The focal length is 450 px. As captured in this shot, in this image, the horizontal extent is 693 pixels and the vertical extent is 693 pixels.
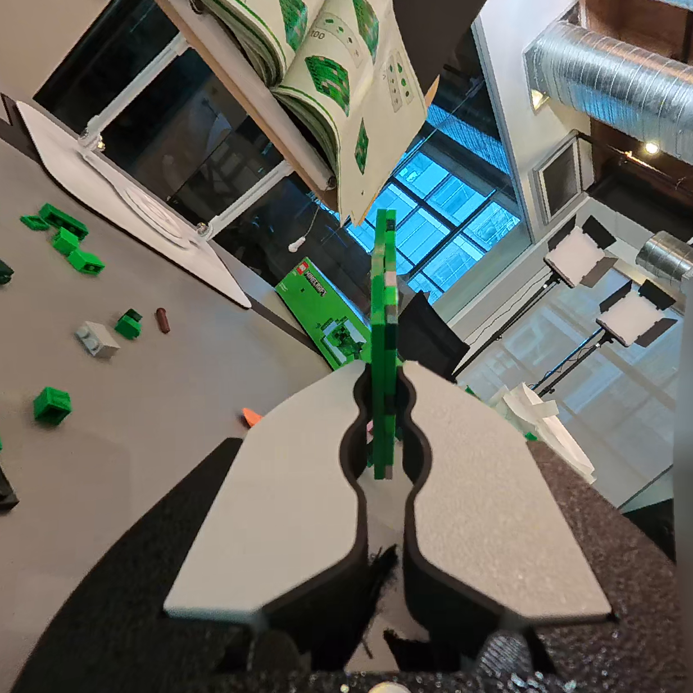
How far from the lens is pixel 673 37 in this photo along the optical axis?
313.2cm

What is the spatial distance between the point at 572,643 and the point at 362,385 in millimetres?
72

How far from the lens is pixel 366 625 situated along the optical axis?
0.212 m

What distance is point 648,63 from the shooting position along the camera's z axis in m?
2.666

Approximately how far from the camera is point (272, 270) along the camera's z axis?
3.992 m

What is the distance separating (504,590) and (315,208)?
498.7 centimetres

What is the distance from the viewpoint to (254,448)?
9.3 cm

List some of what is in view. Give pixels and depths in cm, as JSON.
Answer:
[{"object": "white stand", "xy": [137, 203], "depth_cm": 47.2}]

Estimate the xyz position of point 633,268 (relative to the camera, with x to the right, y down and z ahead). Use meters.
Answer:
(2.674, -0.686, 4.078)

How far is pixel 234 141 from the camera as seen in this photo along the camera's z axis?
3.956 m

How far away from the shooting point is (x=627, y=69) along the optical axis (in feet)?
8.988

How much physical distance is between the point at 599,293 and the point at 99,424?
4.988 meters

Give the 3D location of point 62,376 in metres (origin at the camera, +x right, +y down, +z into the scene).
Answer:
(-0.116, 0.015, 0.198)

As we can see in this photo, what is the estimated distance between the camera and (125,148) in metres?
3.701
